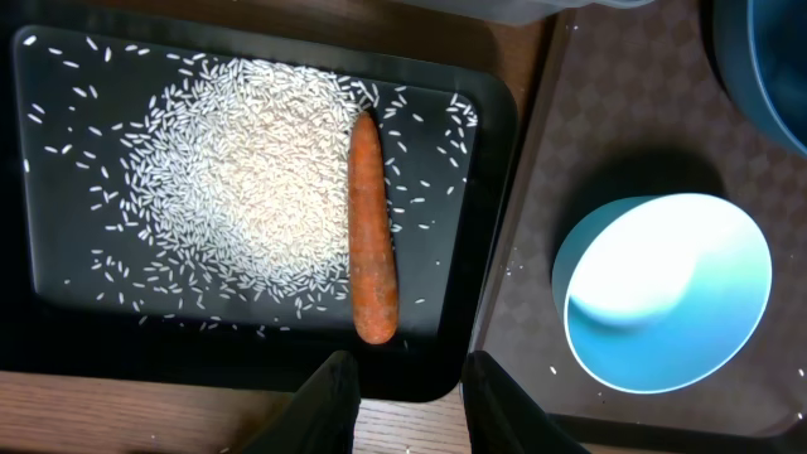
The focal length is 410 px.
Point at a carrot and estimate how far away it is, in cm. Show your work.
Pixel: (373, 283)
Endpoints: (361, 114), (378, 343)
Apparent size = sqrt((378 - 361)**2 + (343 - 114)**2) = 230 px
Real size ~ 13.0 cm
Distance = focal length * real size / apparent size = 410 * 13.0 / 230 = 23.2 cm
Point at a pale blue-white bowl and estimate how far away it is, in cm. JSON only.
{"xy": [662, 269], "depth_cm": 26.5}
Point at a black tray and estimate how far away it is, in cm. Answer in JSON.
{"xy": [71, 339], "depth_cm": 24.5}
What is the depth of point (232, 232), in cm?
24.1
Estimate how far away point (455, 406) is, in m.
0.288
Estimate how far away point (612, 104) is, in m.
0.238
